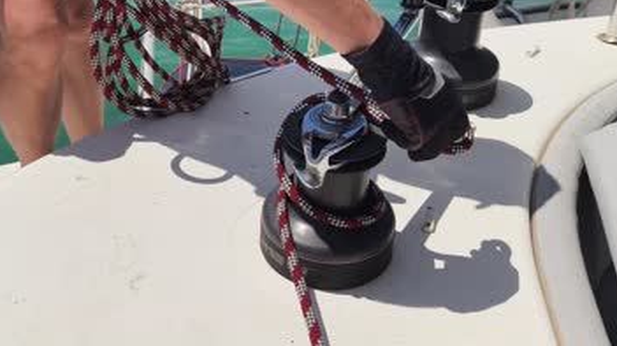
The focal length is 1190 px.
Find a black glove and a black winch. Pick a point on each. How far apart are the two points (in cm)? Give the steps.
Black glove: pixel (410, 97), depth ~ 125.9 cm
Black winch: pixel (336, 192), depth ~ 125.5 cm
Offset in the image plane ~ 12.8 cm
Depth offset = 125.9 - 125.5 = 0.4 cm
Total distance = sqrt(offset in the image plane**2 + depth offset**2) = sqrt(12.8**2 + 0.4**2) = 12.8 cm
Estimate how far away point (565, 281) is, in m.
1.244
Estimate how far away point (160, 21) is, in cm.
157.6
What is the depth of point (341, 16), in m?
1.217
